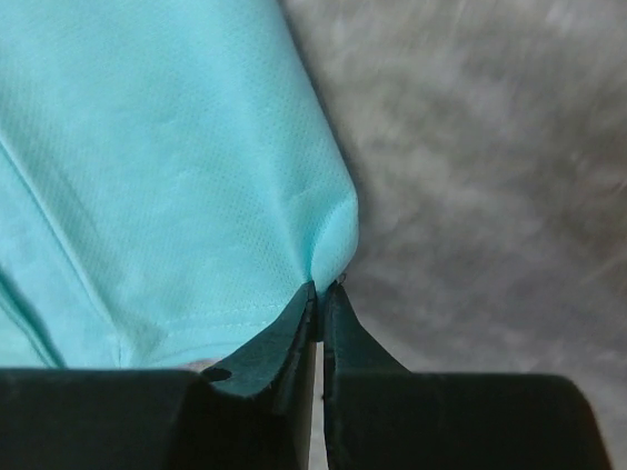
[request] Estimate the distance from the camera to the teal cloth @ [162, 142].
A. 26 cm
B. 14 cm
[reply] B
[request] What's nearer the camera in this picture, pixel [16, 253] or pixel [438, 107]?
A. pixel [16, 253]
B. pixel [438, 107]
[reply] B
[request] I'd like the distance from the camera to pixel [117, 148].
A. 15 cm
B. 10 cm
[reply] A
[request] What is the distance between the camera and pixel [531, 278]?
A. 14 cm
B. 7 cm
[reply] A
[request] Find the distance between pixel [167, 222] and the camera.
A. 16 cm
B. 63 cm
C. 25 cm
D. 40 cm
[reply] A
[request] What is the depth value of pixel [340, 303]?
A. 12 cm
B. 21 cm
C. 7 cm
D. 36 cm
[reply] A
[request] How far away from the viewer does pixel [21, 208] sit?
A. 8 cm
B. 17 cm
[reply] B
